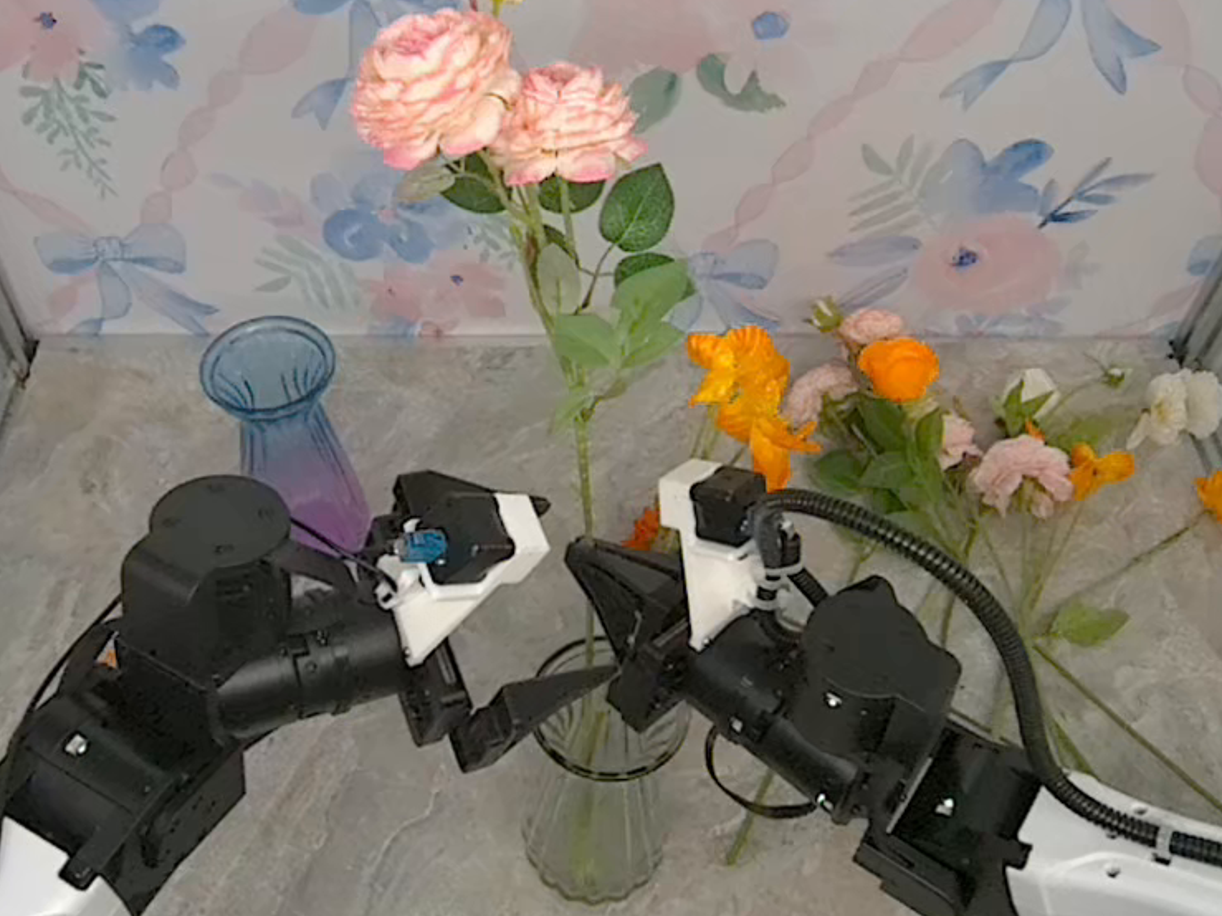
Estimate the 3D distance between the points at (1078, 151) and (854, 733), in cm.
75.4
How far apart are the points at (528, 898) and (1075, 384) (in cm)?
73.1
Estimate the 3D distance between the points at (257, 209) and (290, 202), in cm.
3.2
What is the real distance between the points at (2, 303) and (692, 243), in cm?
67.1
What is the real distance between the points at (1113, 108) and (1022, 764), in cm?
70.9
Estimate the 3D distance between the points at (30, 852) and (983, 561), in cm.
82.8
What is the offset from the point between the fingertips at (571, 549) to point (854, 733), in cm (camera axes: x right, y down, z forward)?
12.5, 7.5, -14.7
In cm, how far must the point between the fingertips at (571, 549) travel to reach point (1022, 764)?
26.3
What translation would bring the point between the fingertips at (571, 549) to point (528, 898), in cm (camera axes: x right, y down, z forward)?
-2.6, 26.1, 17.3
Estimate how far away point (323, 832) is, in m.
0.92
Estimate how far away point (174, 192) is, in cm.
113.1
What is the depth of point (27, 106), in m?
1.06
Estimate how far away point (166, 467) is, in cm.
113.7
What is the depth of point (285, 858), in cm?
90.6
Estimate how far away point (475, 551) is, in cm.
50.8
